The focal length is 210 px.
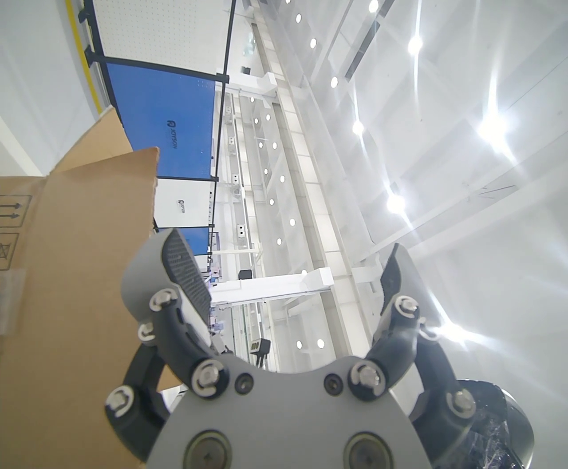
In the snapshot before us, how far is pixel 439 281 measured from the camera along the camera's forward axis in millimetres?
4277

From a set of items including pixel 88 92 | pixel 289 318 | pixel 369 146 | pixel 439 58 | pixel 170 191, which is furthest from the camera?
pixel 289 318

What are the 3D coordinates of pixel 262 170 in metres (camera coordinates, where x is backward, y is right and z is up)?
(-8.935, -1.190, 2.674)

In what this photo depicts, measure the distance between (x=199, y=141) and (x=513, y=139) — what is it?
464.7 cm

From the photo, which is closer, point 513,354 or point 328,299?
point 513,354

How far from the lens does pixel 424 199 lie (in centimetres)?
455.8

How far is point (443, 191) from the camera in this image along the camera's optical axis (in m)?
4.170

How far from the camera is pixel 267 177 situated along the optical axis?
28.991 feet

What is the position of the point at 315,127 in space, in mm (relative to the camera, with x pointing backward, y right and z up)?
(-7294, 875, 3701)

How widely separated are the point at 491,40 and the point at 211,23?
4.466 metres

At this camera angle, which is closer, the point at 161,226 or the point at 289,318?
the point at 161,226

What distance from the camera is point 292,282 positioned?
667.4cm

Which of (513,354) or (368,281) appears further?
(368,281)

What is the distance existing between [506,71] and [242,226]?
7635mm

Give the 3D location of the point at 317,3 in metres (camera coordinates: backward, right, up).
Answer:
(-6.332, 0.851, 7.434)

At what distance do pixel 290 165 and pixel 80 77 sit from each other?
22.007 feet

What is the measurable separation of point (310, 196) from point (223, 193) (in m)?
3.401

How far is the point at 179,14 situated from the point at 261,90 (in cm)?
715.9

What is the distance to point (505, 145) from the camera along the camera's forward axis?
10.361 ft

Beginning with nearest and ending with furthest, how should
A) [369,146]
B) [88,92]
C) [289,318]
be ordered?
[88,92], [369,146], [289,318]

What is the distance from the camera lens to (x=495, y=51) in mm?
2971

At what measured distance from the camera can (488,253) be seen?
135.27 inches

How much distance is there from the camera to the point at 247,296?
6325mm
